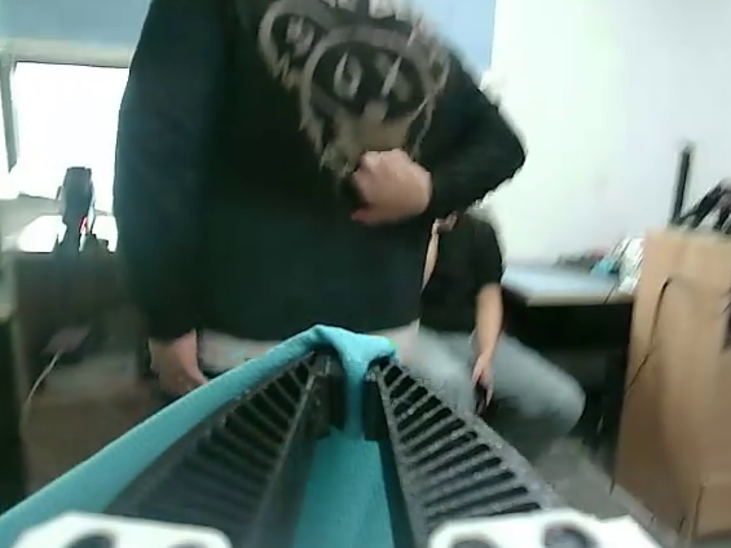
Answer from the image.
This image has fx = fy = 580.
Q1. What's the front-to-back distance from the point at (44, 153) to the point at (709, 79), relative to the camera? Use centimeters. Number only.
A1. 68

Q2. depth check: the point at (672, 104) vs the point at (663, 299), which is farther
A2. point at (672, 104)

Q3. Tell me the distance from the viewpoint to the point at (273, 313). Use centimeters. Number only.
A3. 81

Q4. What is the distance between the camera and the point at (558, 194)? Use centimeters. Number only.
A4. 258

